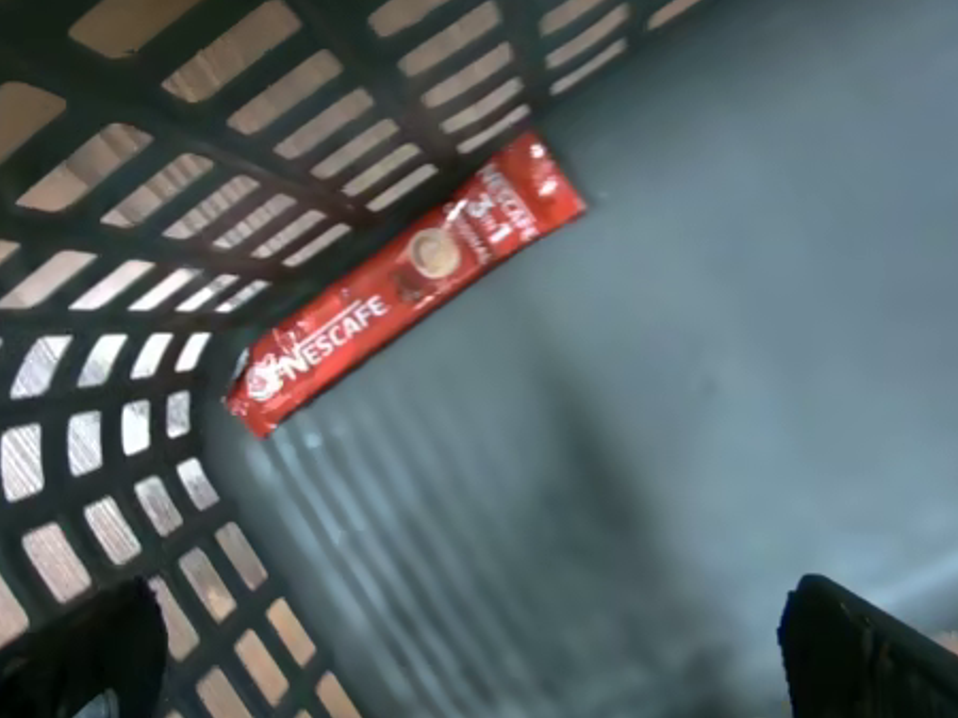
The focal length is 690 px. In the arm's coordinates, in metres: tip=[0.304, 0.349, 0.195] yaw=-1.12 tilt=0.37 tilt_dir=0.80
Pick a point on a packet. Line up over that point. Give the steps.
Packet: at (514, 201)
Going straight down, the gripper lands at: (532, 411)
Offset right in the image ≈ -0.008 m
Offset up in the image ≈ 0.078 m
Image right, in the arm's axes = (cos(yaw), sin(yaw)) = (cos(-1.12), sin(-1.12)) = (0.436, -0.900)
Image up, in the arm's axes = (-sin(yaw), cos(yaw)) = (0.900, 0.436)
Move = offset right · image right + offset up · image up = -0.008 · (0.436, -0.900) + 0.078 · (0.900, 0.436) = (0.067, 0.041) m
Goal = tip + move = (0.304, 0.349) + (0.067, 0.041) = (0.371, 0.390) m
Distance to move = √(0.067² + 0.041²) = 0.079 m
Lined up before the move (within 0.02 m)? 0.079 ≥ 0.02, so no
